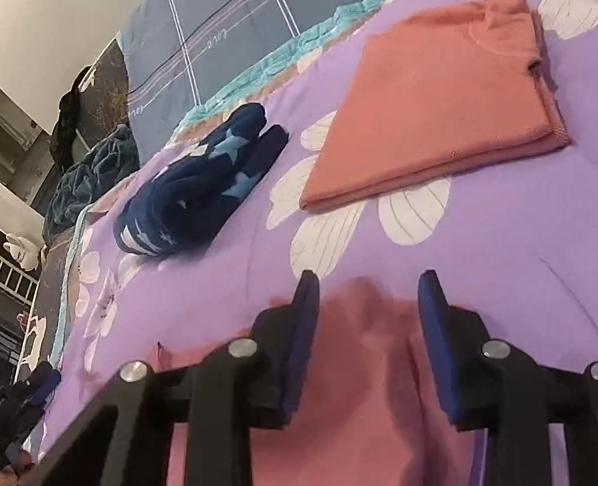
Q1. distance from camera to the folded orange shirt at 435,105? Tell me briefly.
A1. Roughly 23.8 cm.

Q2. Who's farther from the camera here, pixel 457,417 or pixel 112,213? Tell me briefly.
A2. Probably pixel 112,213.

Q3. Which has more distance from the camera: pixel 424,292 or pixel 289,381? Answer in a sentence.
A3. It's pixel 424,292.

